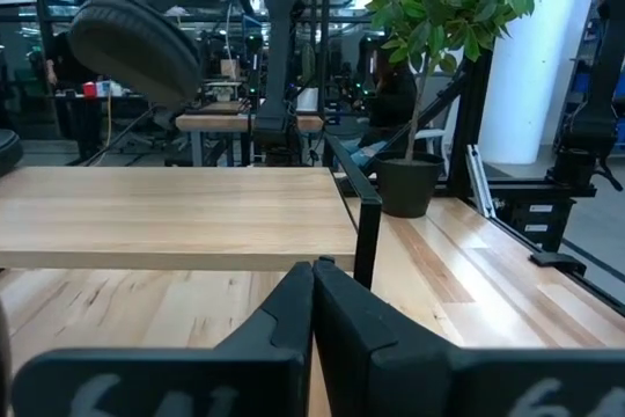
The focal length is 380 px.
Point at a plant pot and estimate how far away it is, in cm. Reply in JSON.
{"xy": [407, 180], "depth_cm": 62.0}
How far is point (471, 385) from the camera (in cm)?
3.4
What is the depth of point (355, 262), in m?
0.21
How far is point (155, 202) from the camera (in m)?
0.28
